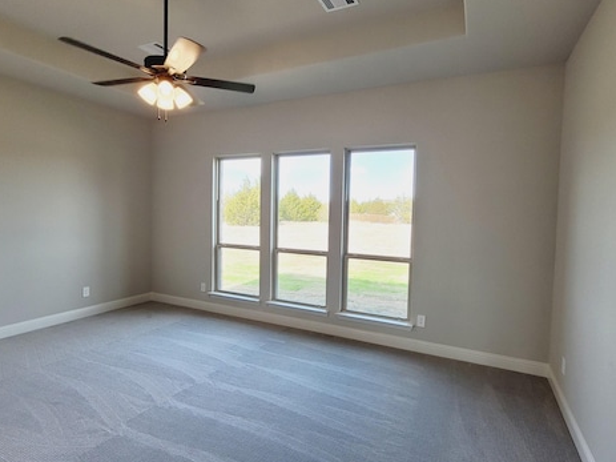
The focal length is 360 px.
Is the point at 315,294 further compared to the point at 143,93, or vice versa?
the point at 315,294

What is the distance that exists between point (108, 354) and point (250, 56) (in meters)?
3.30

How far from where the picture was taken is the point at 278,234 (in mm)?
4703

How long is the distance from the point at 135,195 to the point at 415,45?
14.4 ft

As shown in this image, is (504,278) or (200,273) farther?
(200,273)

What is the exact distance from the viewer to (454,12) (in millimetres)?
2701

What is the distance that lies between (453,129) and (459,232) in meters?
1.02

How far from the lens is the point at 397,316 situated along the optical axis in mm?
3927

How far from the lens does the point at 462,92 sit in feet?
11.2

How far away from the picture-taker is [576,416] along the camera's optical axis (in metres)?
2.25

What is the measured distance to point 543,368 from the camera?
10.3ft

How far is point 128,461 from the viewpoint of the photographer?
2110 mm

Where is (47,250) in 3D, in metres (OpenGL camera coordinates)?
(-3.15, -0.24, -4.45)

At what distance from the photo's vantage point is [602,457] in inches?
71.8

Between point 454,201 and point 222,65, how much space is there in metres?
2.80

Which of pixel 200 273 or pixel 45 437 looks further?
pixel 200 273

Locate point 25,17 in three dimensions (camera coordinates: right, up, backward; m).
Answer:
(-2.42, 1.83, -3.17)

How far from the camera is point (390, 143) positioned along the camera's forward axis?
3785 mm

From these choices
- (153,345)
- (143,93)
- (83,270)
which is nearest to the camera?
(143,93)

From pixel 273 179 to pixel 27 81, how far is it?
2.90m

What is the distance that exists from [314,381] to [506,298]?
195 cm

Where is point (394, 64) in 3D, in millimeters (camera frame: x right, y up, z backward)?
(795, 1516, -3224)

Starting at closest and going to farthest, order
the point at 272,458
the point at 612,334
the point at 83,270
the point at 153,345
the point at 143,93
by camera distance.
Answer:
the point at 612,334
the point at 272,458
the point at 143,93
the point at 153,345
the point at 83,270
